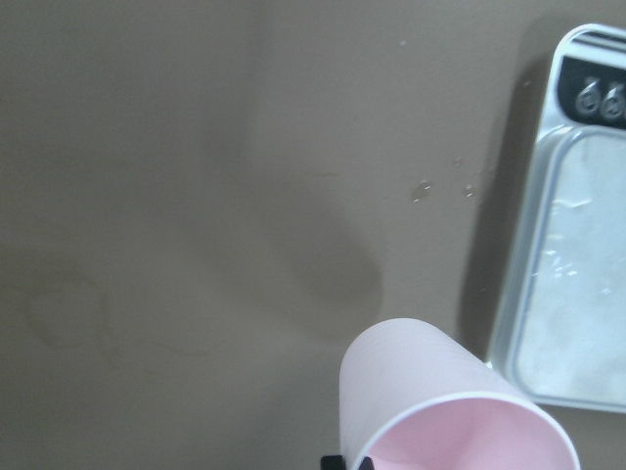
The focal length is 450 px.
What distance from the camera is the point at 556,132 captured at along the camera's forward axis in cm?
23.9

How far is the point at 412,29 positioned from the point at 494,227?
0.122 m

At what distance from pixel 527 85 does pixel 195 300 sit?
0.740ft

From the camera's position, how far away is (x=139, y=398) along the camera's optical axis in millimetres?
263

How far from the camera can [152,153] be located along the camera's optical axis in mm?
247

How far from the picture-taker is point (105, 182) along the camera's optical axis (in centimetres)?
24.7

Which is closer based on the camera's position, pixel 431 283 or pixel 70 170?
pixel 70 170

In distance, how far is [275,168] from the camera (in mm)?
253

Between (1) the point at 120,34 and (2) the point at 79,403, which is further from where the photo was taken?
(2) the point at 79,403

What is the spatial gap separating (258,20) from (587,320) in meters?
0.236

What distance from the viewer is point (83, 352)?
10.13 inches

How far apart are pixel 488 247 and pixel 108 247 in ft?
0.714

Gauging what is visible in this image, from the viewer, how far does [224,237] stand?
10.07 inches

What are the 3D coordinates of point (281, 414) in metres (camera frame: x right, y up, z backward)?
(-0.019, -0.106, -0.272)

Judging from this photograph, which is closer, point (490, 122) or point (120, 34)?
point (120, 34)

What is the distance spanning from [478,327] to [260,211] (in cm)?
14.8

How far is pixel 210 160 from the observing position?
250 millimetres

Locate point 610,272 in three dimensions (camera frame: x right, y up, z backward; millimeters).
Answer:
(155, -18, -237)

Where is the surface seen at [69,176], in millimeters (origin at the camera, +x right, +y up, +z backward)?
(-131, 33, -245)

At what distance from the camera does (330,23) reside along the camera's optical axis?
24.6 centimetres

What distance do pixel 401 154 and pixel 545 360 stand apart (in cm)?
13.5
